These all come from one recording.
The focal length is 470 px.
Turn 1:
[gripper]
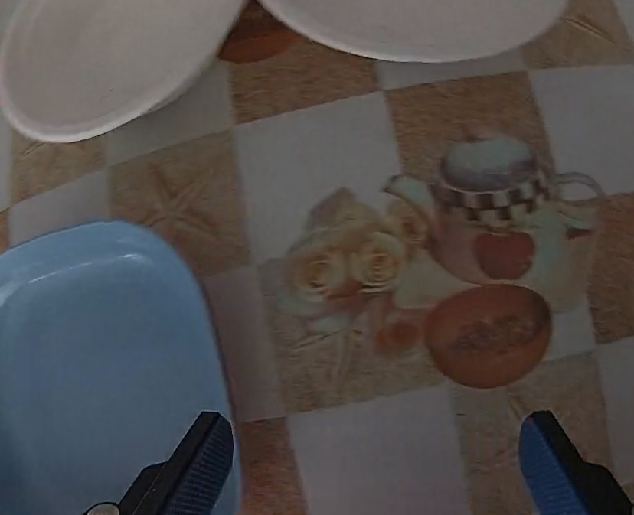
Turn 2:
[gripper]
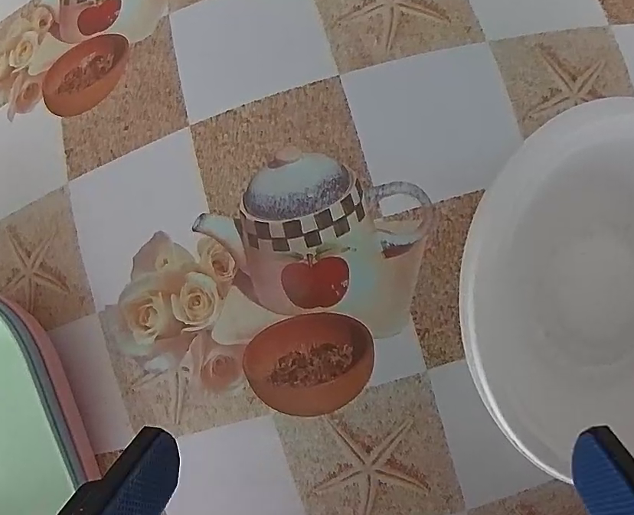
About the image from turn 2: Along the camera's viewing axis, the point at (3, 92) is 209 mm out.
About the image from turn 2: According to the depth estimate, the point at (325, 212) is 192 mm from the camera.
